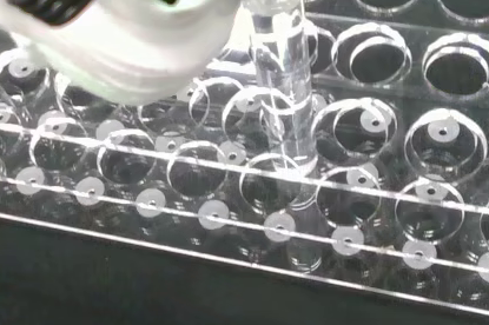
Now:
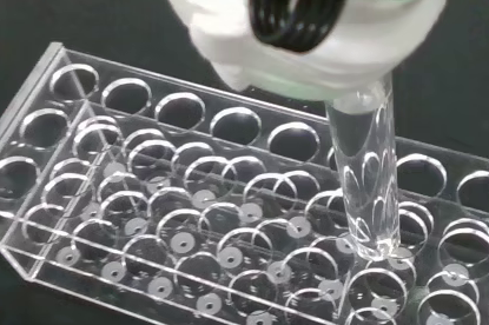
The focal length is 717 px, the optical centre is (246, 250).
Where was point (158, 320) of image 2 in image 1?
[34, 219]
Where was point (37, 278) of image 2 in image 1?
out of view
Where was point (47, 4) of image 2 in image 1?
out of view
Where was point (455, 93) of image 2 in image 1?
out of view
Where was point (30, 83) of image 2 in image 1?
out of view
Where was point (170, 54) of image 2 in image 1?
out of view
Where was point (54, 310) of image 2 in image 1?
out of view
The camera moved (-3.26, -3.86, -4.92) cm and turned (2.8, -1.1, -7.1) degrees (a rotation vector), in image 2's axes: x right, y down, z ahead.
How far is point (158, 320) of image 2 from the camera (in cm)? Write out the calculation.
Match in image 1: (34, 219)
Lens distortion: small
Corrected for the turn = (34, 219) rotated by (-2.8, 1.1, 7.1) degrees = (52, 229)
Shift in x = 52 - 158 = -106 px
Pixels from centre = 52 - 246 = -194 px
Depth = (focal length × move right - pixels from centre × move ahead) / shift = (717 × (-3.26) - (-194) × (-4.92)) / (-106) = (-2337.42 - 954.48) / (-106) = -3291.9 / (-106) = 31.1 cm
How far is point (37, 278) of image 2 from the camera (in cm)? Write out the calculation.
Match in image 1: out of view, so can't triangulate
Estimated depth ≈ 32.8 cm
